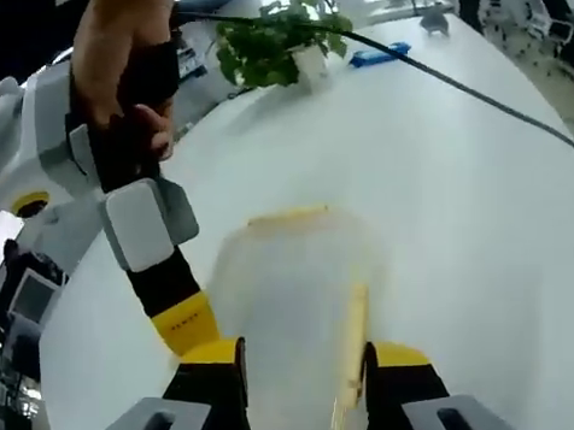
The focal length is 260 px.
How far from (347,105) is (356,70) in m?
0.254

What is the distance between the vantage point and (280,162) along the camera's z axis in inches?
15.79

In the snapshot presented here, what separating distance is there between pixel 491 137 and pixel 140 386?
517mm

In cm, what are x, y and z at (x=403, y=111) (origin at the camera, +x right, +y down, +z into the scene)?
(18.0, -16.5, 34.8)

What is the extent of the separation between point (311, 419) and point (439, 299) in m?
0.126

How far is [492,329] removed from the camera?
0.116 metres

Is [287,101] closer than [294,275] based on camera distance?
No

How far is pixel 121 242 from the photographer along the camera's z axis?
0.258 ft

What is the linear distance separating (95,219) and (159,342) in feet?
2.542

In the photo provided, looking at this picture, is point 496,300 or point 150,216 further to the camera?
point 496,300

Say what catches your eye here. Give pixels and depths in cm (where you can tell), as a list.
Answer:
- clear plastic container [292,284]
- yellow latch [356,327]
- black cable [488,101]
- potted plant [274,43]: 50.1 cm
- white table [473,212]: 18.3 cm

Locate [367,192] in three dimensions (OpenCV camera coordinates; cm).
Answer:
(8.6, -2.5, 26.4)

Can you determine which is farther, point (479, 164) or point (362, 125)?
point (362, 125)

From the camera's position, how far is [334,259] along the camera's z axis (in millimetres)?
225

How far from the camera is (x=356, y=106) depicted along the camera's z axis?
1.407ft

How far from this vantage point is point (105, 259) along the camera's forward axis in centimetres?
53.4

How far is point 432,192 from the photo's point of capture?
0.727ft

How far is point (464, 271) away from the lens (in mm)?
155
